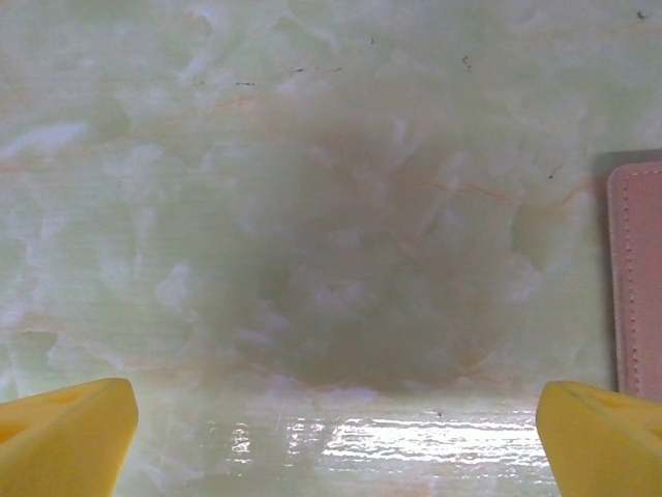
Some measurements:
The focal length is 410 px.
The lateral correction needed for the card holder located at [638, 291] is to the right.
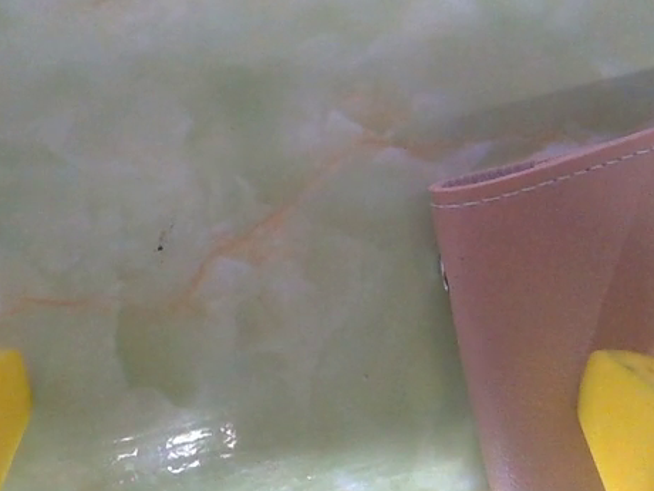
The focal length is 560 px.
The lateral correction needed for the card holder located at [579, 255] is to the right.
